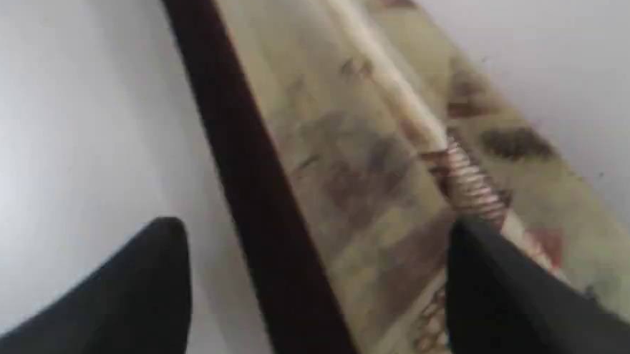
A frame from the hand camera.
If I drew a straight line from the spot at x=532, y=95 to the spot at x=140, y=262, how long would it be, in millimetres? Approximately 168 mm.
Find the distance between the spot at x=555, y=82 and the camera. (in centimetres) Approximately 22.8 cm.
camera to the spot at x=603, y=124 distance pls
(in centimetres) Approximately 23.6 cm.
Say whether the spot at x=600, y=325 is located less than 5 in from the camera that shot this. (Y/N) Y.
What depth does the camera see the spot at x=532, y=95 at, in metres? Approximately 0.225 m.
